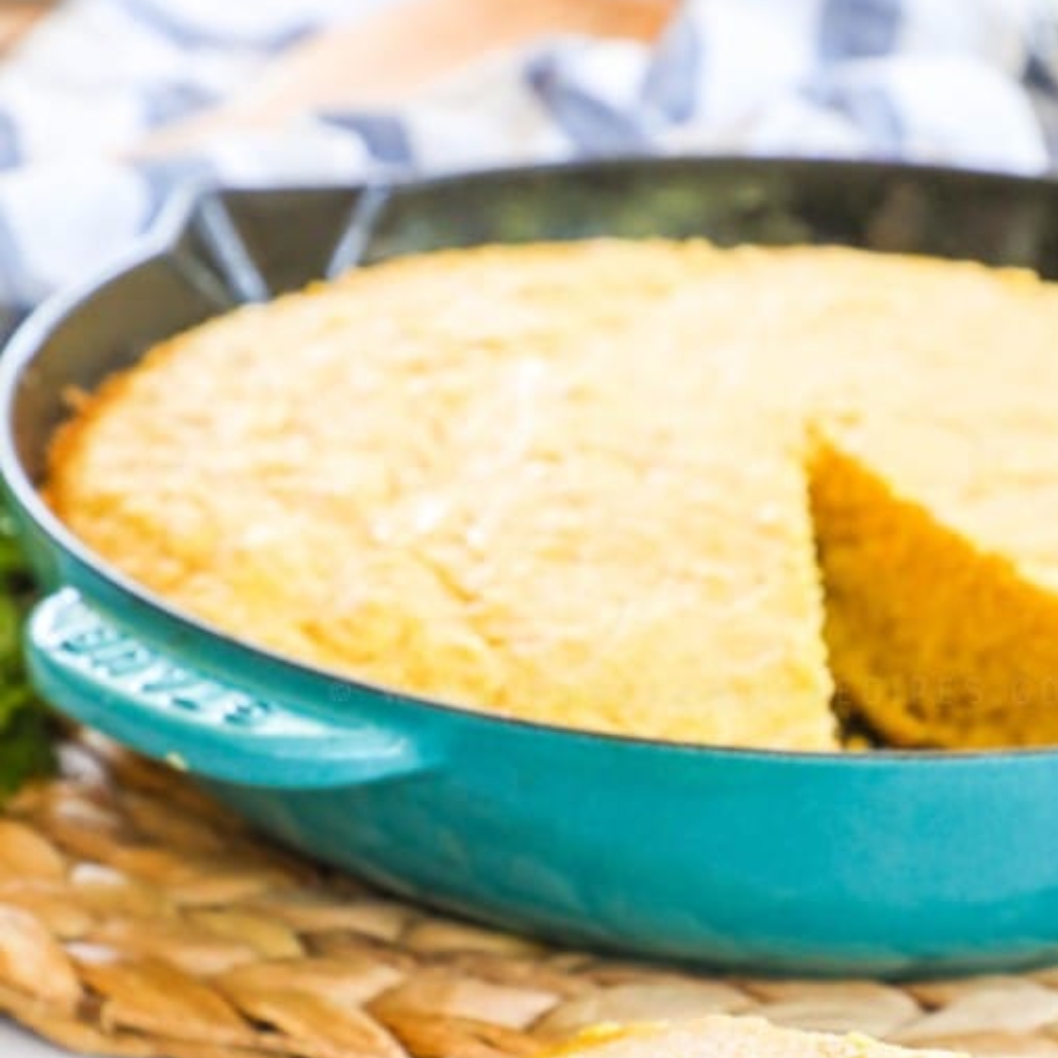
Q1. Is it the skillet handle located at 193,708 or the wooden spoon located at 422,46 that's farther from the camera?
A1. The wooden spoon

